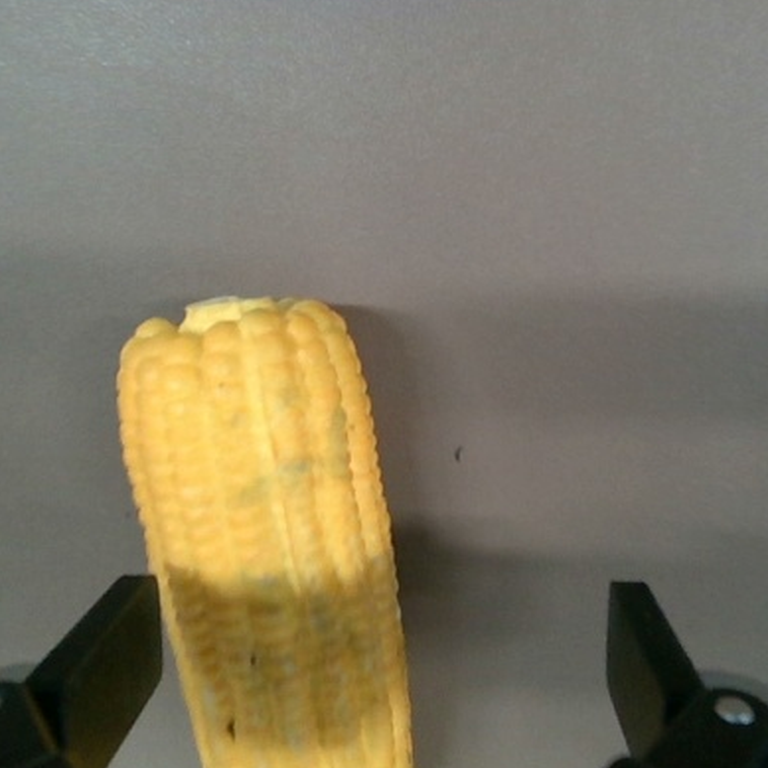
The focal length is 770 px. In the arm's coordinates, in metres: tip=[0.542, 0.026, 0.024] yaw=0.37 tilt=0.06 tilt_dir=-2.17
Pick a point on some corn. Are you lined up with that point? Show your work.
Corn: at (245, 407)
Where the gripper would land: (390, 599)
Gap right in the image ≈ -0.025 m
Gap up in the image ≈ 0.047 m
Image right, in the arm's axes = (cos(yaw), sin(yaw)) = (cos(0.37), sin(0.37)) = (0.932, 0.362)
Image up, in the arm's axes = (-sin(yaw), cos(yaw)) = (-0.362, 0.932)
Move = gap right * image right + gap up * image up = -0.025 * (0.932, 0.362) + 0.047 * (-0.362, 0.932) = (-0.040, 0.035) m
Target = tip + move = (0.542, 0.026) + (-0.040, 0.035) = (0.502, 0.061) m
Length of the move = sqrt((-0.040)^2 + 0.035^2) = 0.053 m
Lined up (within 0.02 m)? 0.053 >= 0.02, so no
